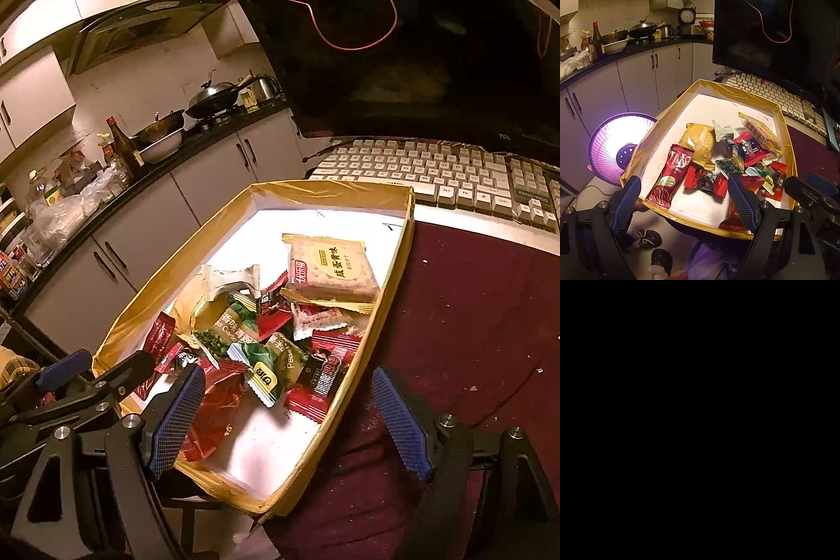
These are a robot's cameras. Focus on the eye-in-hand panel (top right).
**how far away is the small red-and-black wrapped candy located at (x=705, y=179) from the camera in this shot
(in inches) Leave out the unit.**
6.4

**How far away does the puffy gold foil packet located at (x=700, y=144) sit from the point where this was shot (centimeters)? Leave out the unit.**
18.9

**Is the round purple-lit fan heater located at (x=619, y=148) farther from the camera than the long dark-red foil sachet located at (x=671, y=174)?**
yes

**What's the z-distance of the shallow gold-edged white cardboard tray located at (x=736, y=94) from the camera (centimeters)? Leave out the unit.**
32.8

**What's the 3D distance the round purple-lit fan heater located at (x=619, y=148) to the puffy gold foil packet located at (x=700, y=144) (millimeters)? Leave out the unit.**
490

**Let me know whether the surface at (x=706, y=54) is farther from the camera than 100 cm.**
yes

